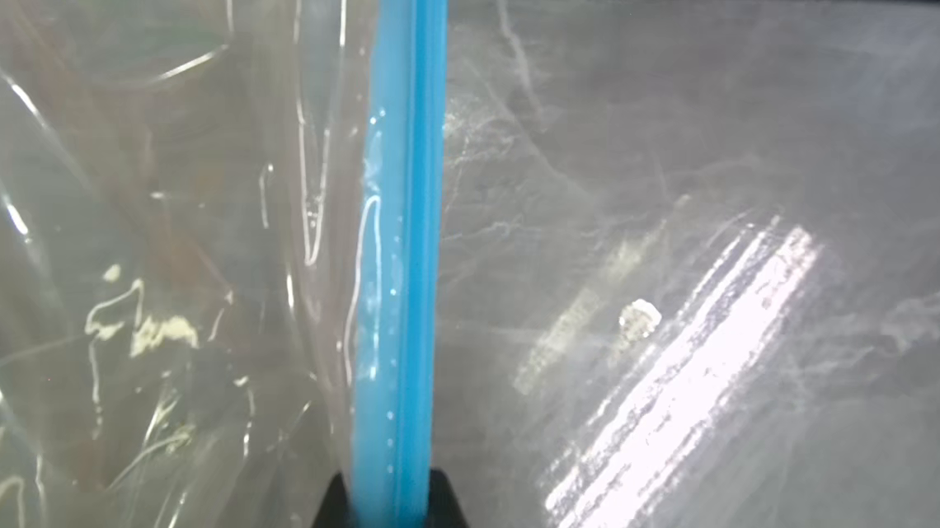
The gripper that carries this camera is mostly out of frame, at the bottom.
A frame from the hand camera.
Hand cam up/down from the tool axis for the zip-top bag at (98,112) ... up
the zip-top bag at (98,112) forward offset from fingertips along the approach axis (mm) ... 68
the zip-top bag at (98,112) side-to-side offset from the jaws (mm) ... left: 73
